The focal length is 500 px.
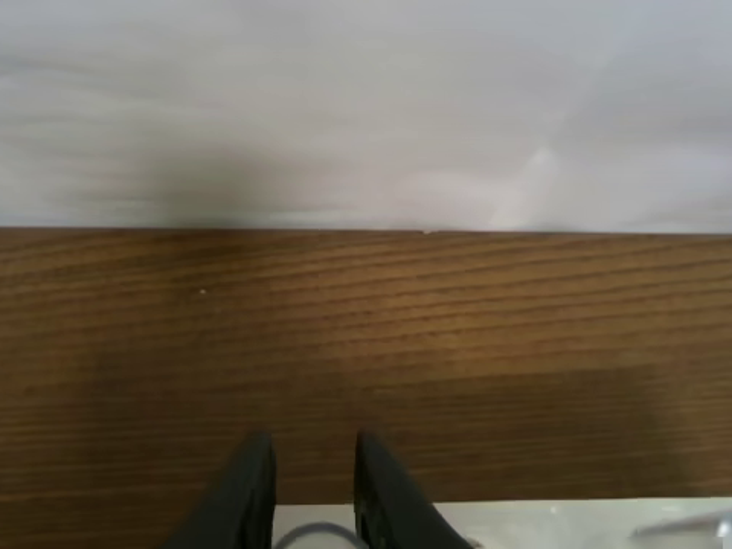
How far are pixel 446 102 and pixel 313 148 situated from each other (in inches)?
2.23

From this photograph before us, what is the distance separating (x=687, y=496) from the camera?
216 millimetres

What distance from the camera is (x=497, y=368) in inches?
9.10

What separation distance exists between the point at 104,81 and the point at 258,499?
163 millimetres

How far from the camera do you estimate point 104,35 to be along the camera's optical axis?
0.157 m

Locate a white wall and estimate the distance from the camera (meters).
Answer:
(321, 107), 0.192 meters

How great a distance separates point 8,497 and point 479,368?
0.197 metres

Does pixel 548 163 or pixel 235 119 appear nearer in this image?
pixel 235 119

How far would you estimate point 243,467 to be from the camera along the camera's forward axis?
77mm

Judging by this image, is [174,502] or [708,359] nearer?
[174,502]

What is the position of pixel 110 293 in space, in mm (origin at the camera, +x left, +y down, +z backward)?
(119, 9, -217)

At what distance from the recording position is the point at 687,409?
0.238 m

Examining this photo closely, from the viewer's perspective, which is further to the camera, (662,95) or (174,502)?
(662,95)

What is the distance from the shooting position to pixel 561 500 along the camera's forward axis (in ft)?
0.664

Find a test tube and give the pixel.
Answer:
(301, 534)

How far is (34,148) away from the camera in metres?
0.192

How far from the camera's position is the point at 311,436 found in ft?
0.655

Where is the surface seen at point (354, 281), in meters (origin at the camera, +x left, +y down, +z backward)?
(0.006, 0.003, -0.242)

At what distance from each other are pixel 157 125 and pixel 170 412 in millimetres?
117
